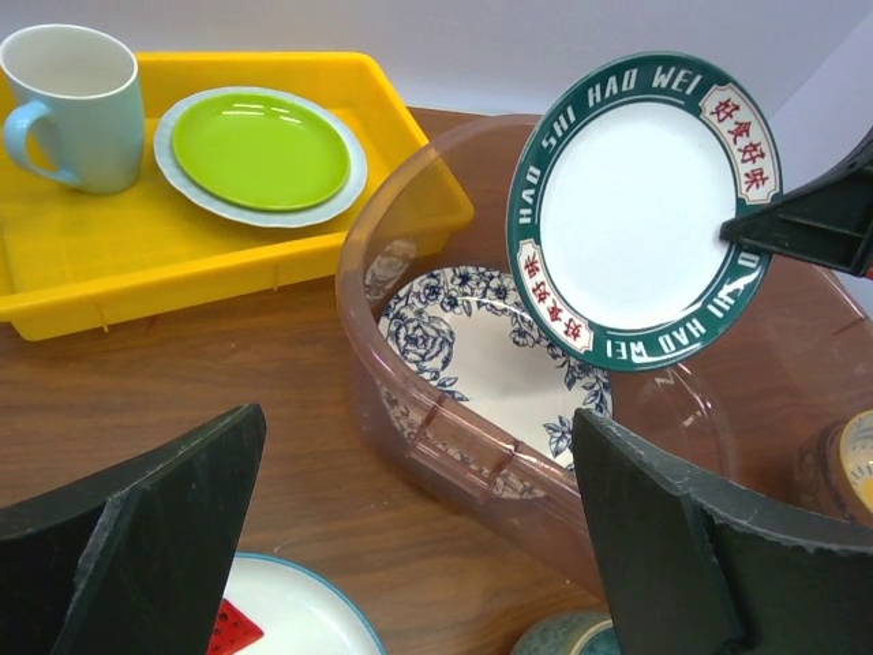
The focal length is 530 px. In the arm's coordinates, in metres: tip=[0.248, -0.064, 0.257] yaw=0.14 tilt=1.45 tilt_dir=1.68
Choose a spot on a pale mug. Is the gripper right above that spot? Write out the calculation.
Pale mug: pixel (71, 74)
Spot straight below the gripper: (318, 577)
Offset right in the picture ~ -0.235 m
Offset up in the picture ~ 0.320 m
Picture right, in the arm's axes = (cos(yaw), sin(yaw)) = (cos(0.14), sin(0.14)) = (0.990, 0.140)
Picture up, in the arm's axes = (-sin(yaw), cos(yaw)) = (-0.140, 0.990)
Move = offset right * picture right + offset up * picture up = -0.235 * (0.990, 0.140) + 0.320 * (-0.140, 0.990) = (-0.277, 0.284) m
Target = tip + move = (0.248, -0.064) + (-0.277, 0.284) = (-0.029, 0.220) m
Distance to move = sqrt((-0.277)**2 + 0.284**2) = 0.397 m
Lined up (within 0.02 m)? 0.397 >= 0.02, so no
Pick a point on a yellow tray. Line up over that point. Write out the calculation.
Yellow tray: pixel (89, 262)
Spot straight below the gripper: (318, 577)
Offset right in the picture ~ -0.203 m
Offset up in the picture ~ 0.211 m
Picture right, in the arm's axes = (cos(yaw), sin(yaw)) = (cos(0.14), sin(0.14)) = (0.990, 0.140)
Picture up, in the arm's axes = (-sin(yaw), cos(yaw)) = (-0.140, 0.990)
Move = offset right * picture right + offset up * picture up = -0.203 * (0.990, 0.140) + 0.211 * (-0.140, 0.990) = (-0.231, 0.180) m
Target = tip + move = (0.248, -0.064) + (-0.231, 0.180) = (0.017, 0.116) m
Distance to move = sqrt((-0.231)**2 + 0.180**2) = 0.293 m
Lined up to begin with (within 0.02 m)? 0.293 >= 0.02, so no
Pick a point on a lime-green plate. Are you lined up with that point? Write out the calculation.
Lime-green plate: pixel (259, 150)
Spot straight below the gripper: (318, 577)
Offset right in the picture ~ -0.102 m
Offset up in the picture ~ 0.343 m
Picture right, in the arm's axes = (cos(yaw), sin(yaw)) = (cos(0.14), sin(0.14)) = (0.990, 0.140)
Picture up, in the arm's axes = (-sin(yaw), cos(yaw)) = (-0.140, 0.990)
Move = offset right * picture right + offset up * picture up = -0.102 * (0.990, 0.140) + 0.343 * (-0.140, 0.990) = (-0.149, 0.325) m
Target = tip + move = (0.248, -0.064) + (-0.149, 0.325) = (0.099, 0.261) m
Distance to move = sqrt((-0.149)**2 + 0.325**2) = 0.358 m
Lined up (within 0.02 m)? 0.358 >= 0.02, so no
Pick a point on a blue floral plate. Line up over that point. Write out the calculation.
Blue floral plate: pixel (459, 324)
Spot straight below the gripper: (318, 577)
Offset right in the picture ~ 0.093 m
Offset up in the picture ~ 0.207 m
Picture right, in the arm's axes = (cos(yaw), sin(yaw)) = (cos(0.14), sin(0.14)) = (0.990, 0.140)
Picture up, in the arm's axes = (-sin(yaw), cos(yaw)) = (-0.140, 0.990)
Move = offset right * picture right + offset up * picture up = 0.093 * (0.990, 0.140) + 0.207 * (-0.140, 0.990) = (0.063, 0.218) m
Target = tip + move = (0.248, -0.064) + (0.063, 0.218) = (0.311, 0.154) m
Distance to move = sqrt(0.063**2 + 0.218**2) = 0.227 m
Lined up to begin with (within 0.02 m)? 0.227 >= 0.02, so no
